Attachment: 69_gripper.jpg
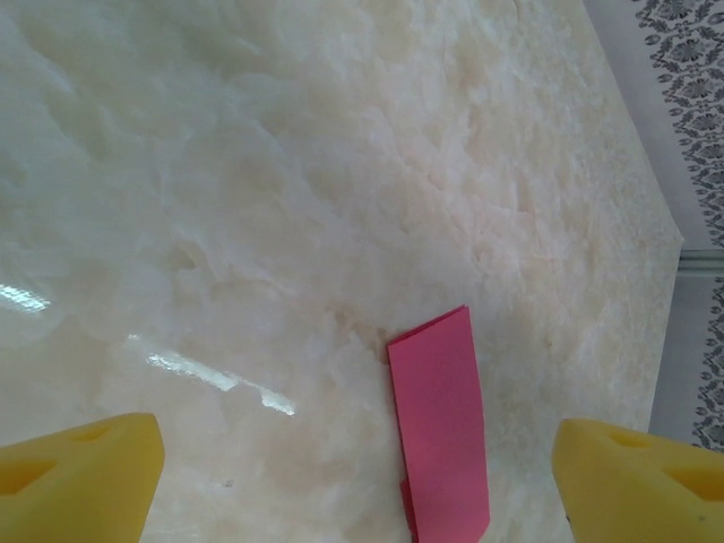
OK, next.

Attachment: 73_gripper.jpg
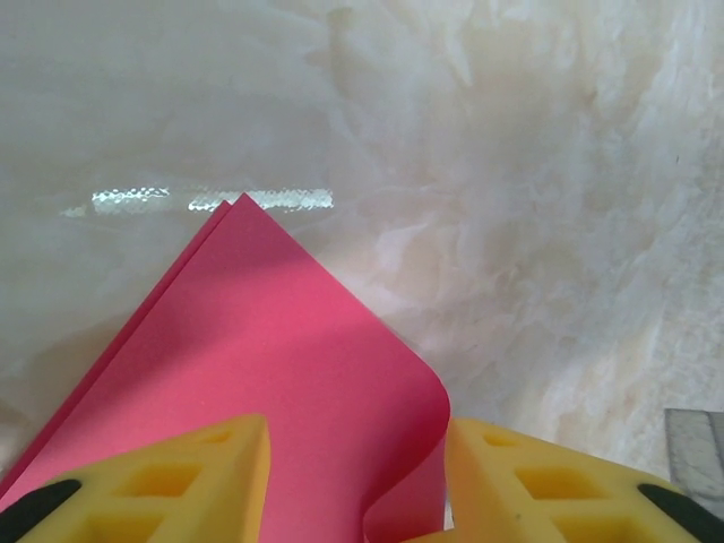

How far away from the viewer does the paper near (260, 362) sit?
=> 12.3 centimetres
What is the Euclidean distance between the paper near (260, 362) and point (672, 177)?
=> 27.9 centimetres
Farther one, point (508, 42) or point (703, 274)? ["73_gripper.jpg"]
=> Point (703, 274)
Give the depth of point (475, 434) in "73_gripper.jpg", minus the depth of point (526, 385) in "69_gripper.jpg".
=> -32.9 centimetres
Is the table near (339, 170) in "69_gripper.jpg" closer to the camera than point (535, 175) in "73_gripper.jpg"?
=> No
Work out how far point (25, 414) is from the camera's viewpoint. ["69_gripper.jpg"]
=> 16.0 centimetres
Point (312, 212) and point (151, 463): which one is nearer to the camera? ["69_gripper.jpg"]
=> Point (151, 463)
